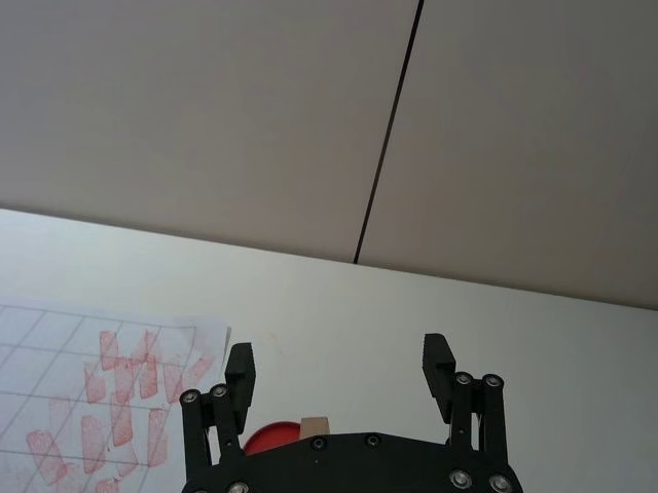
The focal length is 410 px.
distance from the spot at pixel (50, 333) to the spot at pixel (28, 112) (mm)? Just about 221 mm.
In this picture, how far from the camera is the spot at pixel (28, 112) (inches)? I'd say 15.3 in.
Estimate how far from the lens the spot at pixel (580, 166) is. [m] Looks like 0.365 m.
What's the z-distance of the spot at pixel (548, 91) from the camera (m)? That's 0.330 m.
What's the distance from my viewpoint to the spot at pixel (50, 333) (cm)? Somewhere near 32.6 cm.
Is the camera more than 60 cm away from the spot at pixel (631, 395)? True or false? False.
